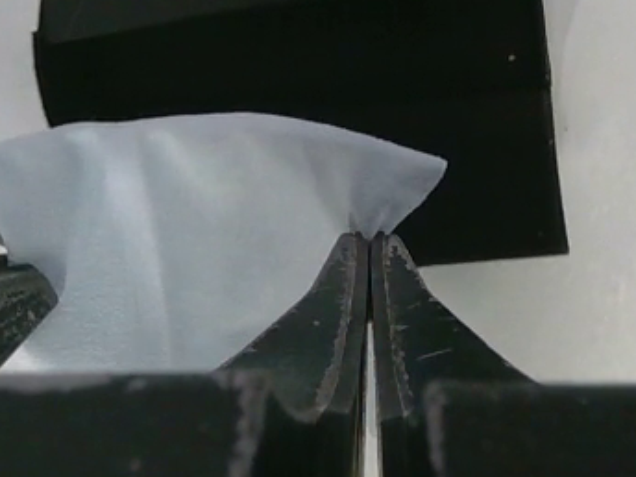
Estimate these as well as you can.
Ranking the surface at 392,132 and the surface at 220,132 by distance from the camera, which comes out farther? surface at 392,132
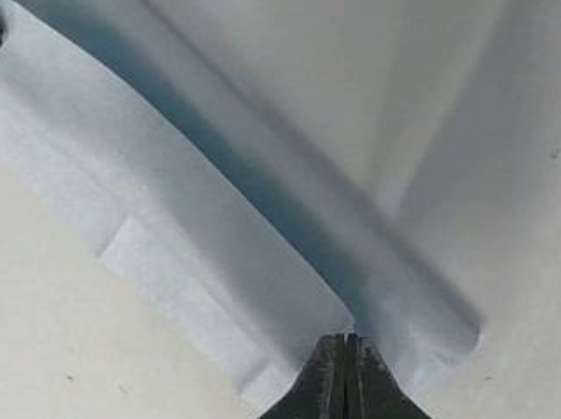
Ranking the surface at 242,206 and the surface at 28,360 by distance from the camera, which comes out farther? surface at 28,360
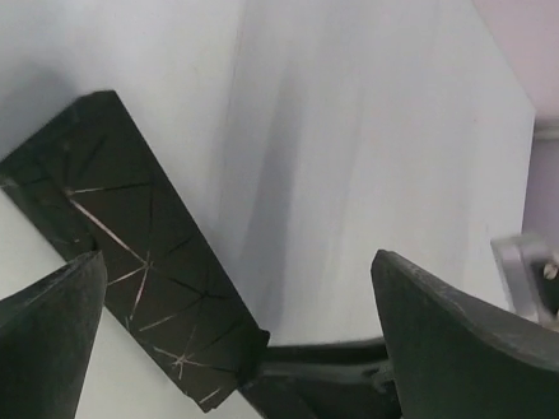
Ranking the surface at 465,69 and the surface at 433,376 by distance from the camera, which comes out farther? surface at 465,69
